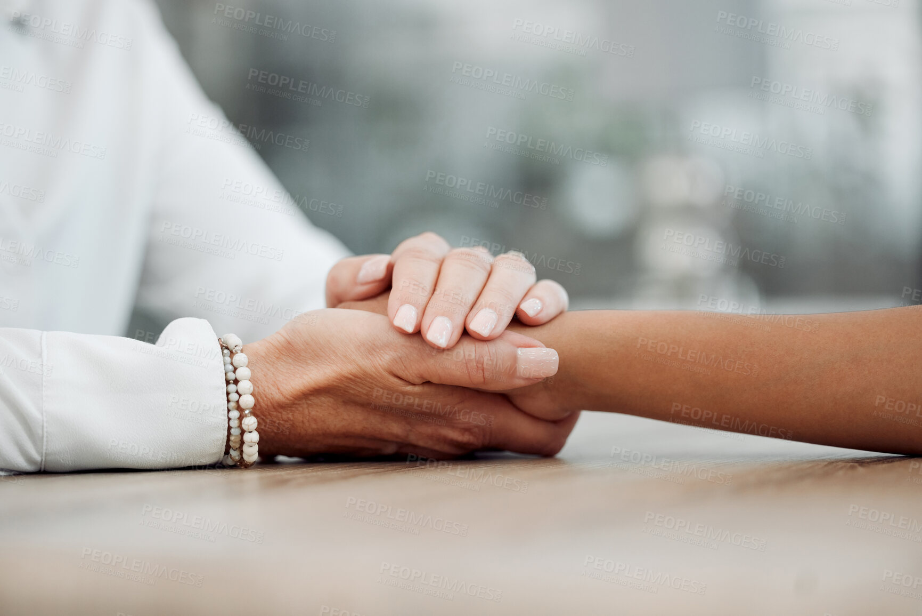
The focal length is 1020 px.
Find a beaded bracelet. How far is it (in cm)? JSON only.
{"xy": [239, 404], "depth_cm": 40.4}
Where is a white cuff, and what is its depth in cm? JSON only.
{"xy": [133, 399], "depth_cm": 38.9}
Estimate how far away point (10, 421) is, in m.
0.370
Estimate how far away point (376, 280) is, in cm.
50.9
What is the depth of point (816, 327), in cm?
42.5
